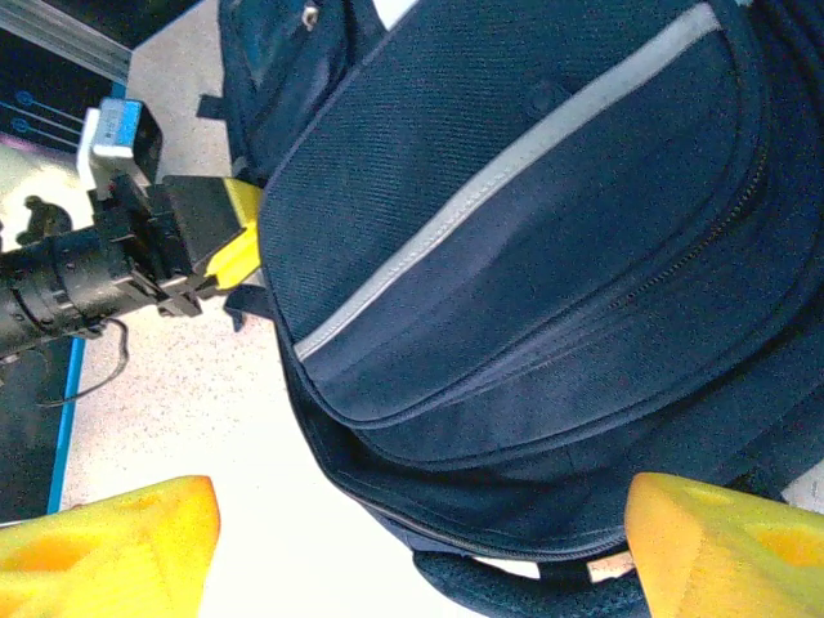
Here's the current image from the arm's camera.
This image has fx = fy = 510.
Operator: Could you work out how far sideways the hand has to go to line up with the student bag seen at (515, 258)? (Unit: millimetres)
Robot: right: 33
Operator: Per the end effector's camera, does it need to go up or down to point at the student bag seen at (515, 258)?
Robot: up
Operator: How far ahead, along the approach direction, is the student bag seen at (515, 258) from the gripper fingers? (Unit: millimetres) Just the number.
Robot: 95
